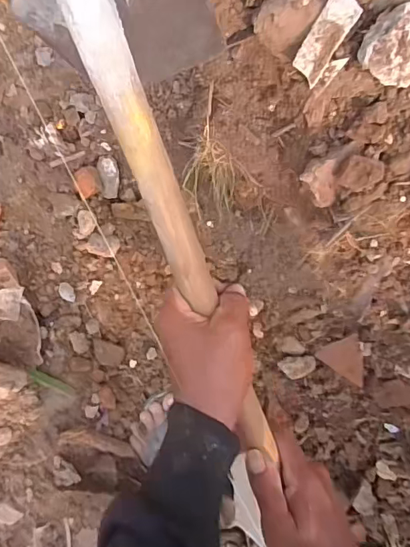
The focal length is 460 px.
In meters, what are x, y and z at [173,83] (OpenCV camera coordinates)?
(-0.053, -0.325, 0.749)

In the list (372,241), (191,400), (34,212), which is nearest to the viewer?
(191,400)

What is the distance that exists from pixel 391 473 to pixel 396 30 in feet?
2.422

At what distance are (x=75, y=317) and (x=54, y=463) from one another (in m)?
0.241

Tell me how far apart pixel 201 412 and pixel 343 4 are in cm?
47.7

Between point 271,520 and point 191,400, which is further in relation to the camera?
point 271,520

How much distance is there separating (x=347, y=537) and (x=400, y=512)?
55.3 cm

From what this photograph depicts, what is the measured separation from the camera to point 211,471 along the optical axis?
13.69 inches

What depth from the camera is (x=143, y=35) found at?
47.1cm

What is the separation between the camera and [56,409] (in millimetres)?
828

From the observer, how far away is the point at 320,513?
42.3cm

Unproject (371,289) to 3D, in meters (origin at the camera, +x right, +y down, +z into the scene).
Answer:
(0.257, 0.020, 0.757)

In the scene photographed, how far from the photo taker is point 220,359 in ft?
1.203

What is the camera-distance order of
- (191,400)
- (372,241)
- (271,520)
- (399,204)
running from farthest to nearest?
1. (372,241)
2. (399,204)
3. (271,520)
4. (191,400)

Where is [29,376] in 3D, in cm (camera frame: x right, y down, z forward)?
(-30.2, 17.4, 79.0)

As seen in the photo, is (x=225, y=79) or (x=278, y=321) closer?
(x=225, y=79)

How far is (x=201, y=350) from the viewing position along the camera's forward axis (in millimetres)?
366

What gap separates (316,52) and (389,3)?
0.103 meters

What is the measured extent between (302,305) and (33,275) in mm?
478

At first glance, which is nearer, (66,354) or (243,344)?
(243,344)

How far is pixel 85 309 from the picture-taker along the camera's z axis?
842 millimetres

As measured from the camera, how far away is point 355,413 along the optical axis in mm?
909

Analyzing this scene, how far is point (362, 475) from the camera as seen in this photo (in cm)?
93.3
